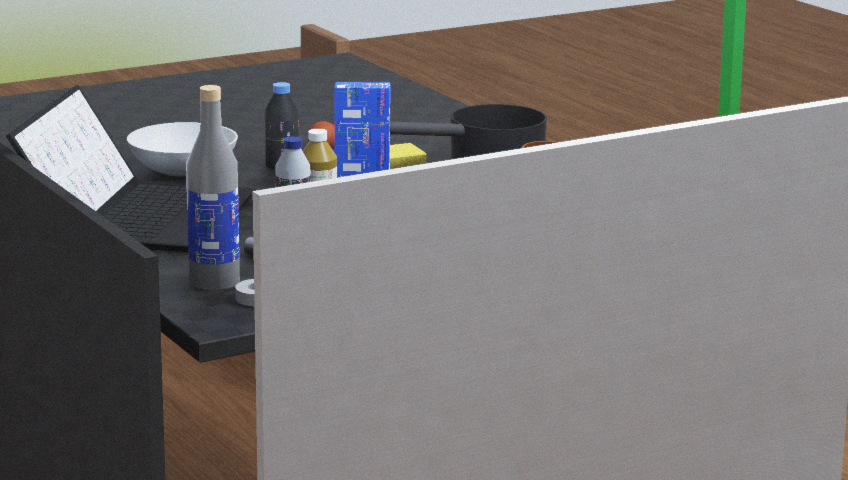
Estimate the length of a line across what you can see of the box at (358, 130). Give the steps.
Real span ≈ 9.0 cm
Opposite edges: (335, 130), (389, 130)
Span in pixels = 389 - 335 = 54 px
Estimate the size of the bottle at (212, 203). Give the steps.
Real span ≈ 30.7 cm
Opposite edges: (210, 85), (214, 289)
Span in pixels = sqrt((214 - 210)^2 + (289 - 85)^2) = 204 px
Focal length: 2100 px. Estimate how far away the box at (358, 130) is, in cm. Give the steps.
Distance = focal length * real span / span in pixels = 2100 * 9.0 / 54 = 350.0 cm
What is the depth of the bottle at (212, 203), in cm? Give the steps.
Distance = focal length * real span / span in pixels = 2100 * 30.7 / 204 = 316.0 cm
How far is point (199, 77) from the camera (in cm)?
433.7
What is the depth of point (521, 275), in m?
2.91
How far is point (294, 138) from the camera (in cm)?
338.9
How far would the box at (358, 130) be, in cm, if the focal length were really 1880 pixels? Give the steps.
Distance = focal length * real span / span in pixels = 1880 * 9.0 / 54 = 313.3 cm
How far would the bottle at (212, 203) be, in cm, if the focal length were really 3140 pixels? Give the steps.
Distance = focal length * real span / span in pixels = 3140 * 30.7 / 204 = 472.5 cm
